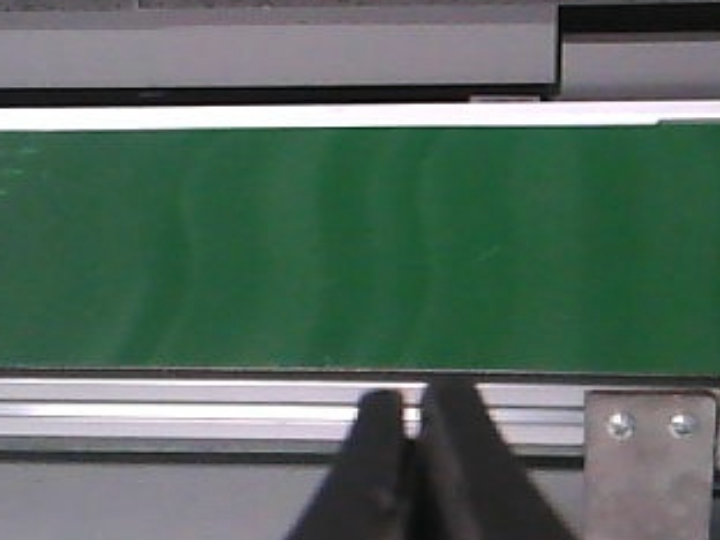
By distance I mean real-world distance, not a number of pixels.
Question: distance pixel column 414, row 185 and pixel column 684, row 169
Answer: about 3.7 inches

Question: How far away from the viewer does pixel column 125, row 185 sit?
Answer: about 16.4 inches

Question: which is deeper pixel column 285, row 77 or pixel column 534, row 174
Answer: pixel column 285, row 77

